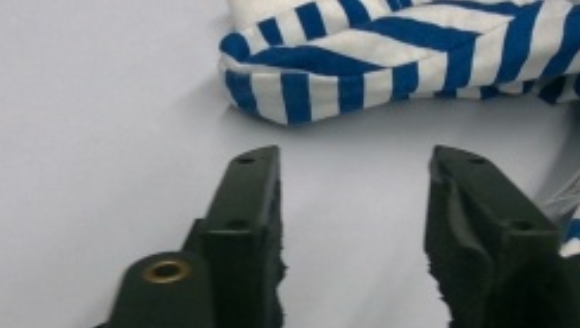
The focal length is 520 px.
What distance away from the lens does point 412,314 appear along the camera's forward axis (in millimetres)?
163

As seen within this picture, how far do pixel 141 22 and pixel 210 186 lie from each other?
0.279ft

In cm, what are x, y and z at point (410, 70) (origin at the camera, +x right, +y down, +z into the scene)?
(4.3, -3.3, 18.5)

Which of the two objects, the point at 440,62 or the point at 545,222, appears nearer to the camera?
the point at 545,222

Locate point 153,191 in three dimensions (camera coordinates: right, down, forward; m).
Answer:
(-0.046, 0.010, 0.177)

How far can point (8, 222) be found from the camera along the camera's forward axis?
163 millimetres

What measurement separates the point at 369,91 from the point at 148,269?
12.8 cm

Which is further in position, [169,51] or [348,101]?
[169,51]

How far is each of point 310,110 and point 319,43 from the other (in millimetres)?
23

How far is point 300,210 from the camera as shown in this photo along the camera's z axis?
18.0cm

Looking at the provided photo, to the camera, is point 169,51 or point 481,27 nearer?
point 481,27

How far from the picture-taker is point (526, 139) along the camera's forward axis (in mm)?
217

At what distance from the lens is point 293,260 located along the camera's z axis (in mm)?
169

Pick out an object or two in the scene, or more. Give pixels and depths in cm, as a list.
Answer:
- cloth [526, 53]: 18.3 cm

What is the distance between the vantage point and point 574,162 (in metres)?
0.213

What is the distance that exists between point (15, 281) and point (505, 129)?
0.191m

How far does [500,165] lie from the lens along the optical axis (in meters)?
0.205

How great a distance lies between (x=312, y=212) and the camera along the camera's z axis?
180 millimetres
